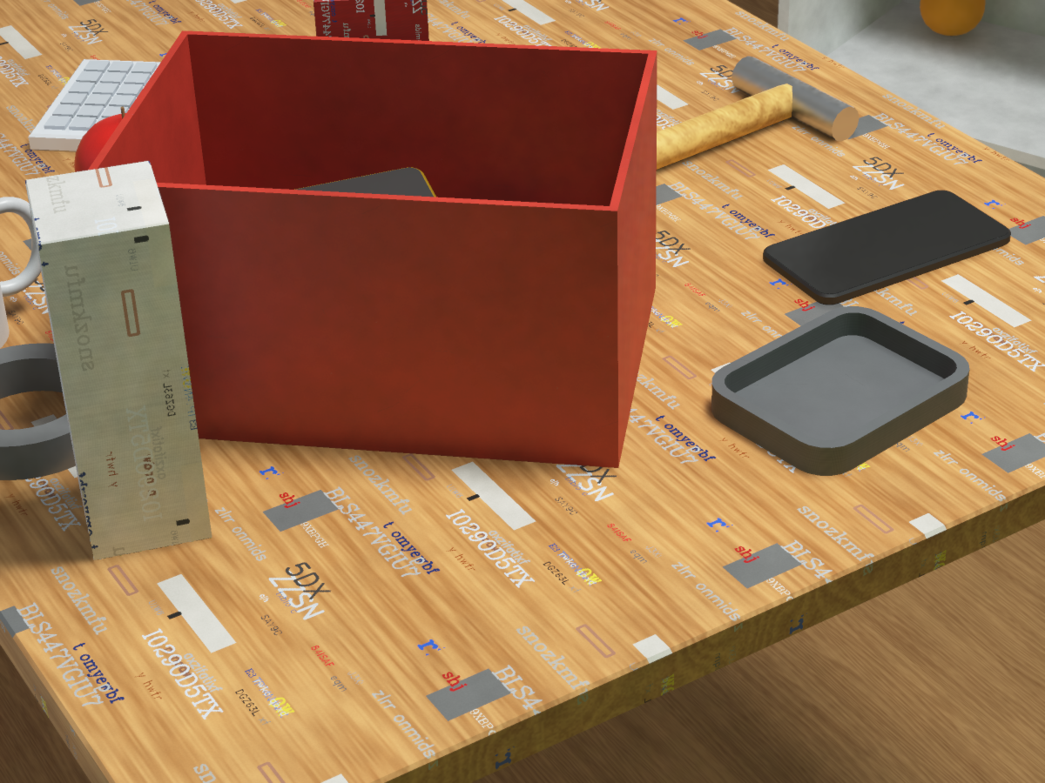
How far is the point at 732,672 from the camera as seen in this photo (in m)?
2.201

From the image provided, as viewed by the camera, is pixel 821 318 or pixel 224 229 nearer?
pixel 224 229

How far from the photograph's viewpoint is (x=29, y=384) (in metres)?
1.332

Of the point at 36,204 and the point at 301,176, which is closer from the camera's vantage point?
the point at 36,204

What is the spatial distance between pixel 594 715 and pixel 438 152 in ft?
1.397

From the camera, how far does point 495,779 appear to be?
2.082 metres

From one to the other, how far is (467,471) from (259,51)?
0.310 meters

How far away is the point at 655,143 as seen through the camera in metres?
1.346

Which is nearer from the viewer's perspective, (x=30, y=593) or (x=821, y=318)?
(x=30, y=593)

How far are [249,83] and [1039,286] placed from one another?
1.720ft

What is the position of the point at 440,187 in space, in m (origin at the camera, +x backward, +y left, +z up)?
(-1.391, 0.053, 0.131)

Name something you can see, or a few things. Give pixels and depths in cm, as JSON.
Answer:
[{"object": "box", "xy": [121, 357], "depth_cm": 112.8}, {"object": "phone", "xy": [886, 246], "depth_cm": 143.4}]

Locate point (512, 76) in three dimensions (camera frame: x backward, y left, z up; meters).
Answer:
(-1.339, 0.006, 0.195)

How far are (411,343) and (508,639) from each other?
192mm

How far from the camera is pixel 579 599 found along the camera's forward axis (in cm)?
115.4

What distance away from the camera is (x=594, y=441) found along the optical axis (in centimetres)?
124.3

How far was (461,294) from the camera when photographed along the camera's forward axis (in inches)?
47.29

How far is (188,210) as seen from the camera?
1198mm
